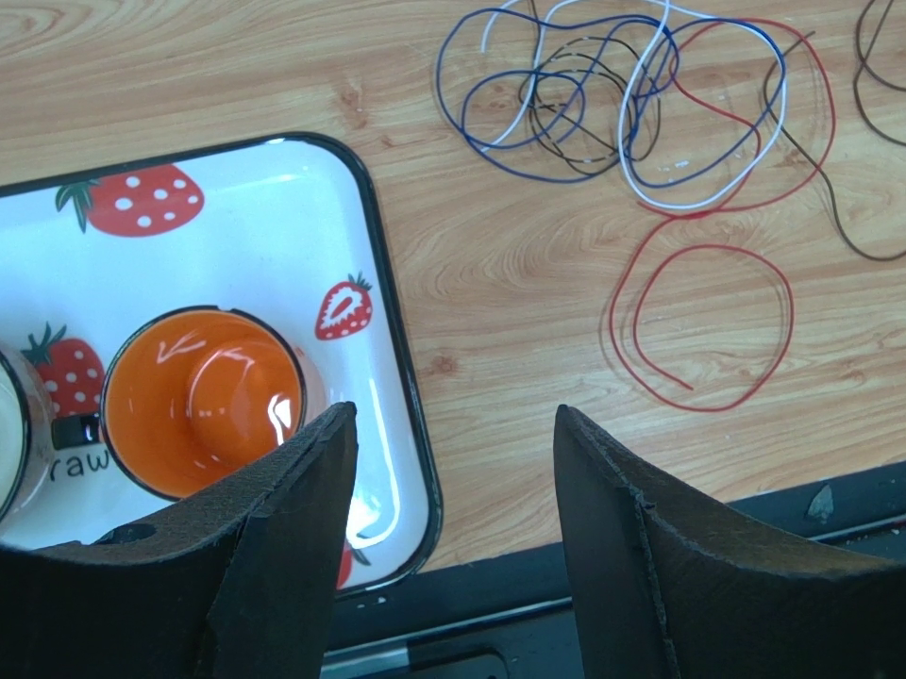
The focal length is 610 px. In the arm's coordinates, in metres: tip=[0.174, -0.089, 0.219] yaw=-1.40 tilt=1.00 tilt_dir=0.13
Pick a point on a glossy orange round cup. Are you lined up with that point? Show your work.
Glossy orange round cup: pixel (211, 394)
Spot straight below the gripper: (434, 422)
Offset right in the picture ~ -0.126 m
Offset up in the picture ~ 0.014 m
Picture right, in the arm's axes = (cos(yaw), sin(yaw)) = (cos(-1.40), sin(-1.40)) = (0.170, -0.985)
Picture up, in the arm's axes = (-sin(yaw), cos(yaw)) = (0.985, 0.170)
Move = offset right * picture right + offset up * picture up = -0.126 * (0.170, -0.985) + 0.014 * (0.985, 0.170) = (-0.008, 0.126) m
Goal = tip + move = (0.174, -0.089) + (-0.008, 0.126) = (0.166, 0.037) m
Distance to move = sqrt((-0.008)**2 + 0.126**2) = 0.126 m
Lined up (within 0.02 m)? 0.126 >= 0.02, so no
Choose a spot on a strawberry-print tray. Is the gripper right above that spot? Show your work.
Strawberry-print tray: pixel (237, 224)
Spot straight below the gripper: (434, 422)
Offset right in the picture ~ -0.118 m
Offset up in the picture ~ 0.115 m
Picture right, in the arm's axes = (cos(yaw), sin(yaw)) = (cos(-1.40), sin(-1.40)) = (0.170, -0.985)
Picture up, in the arm's axes = (-sin(yaw), cos(yaw)) = (0.985, 0.170)
Move = offset right * picture right + offset up * picture up = -0.118 * (0.170, -0.985) + 0.115 * (0.985, 0.170) = (0.093, 0.136) m
Goal = tip + move = (0.174, -0.089) + (0.093, 0.136) = (0.267, 0.047) m
Distance to move = sqrt(0.093**2 + 0.136**2) = 0.165 m
Lined up (within 0.02 m)? 0.165 >= 0.02, so no
